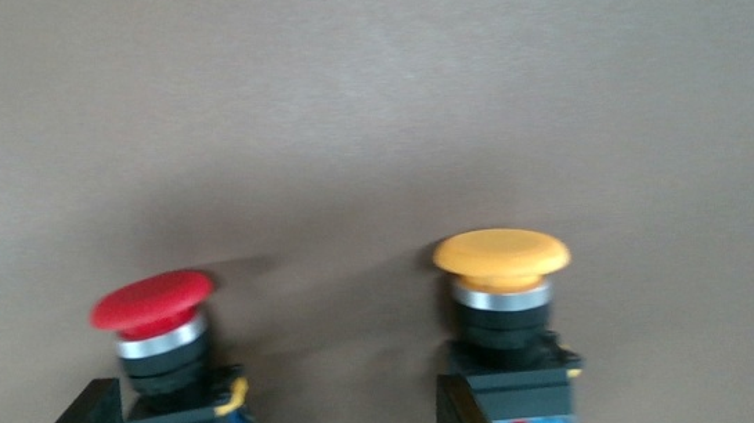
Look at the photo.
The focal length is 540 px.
required vertical end effector shift to the small yellow-capped push button, wrist frame ... 3.9 centimeters up.
the small yellow-capped push button left/right of gripper ... Right.
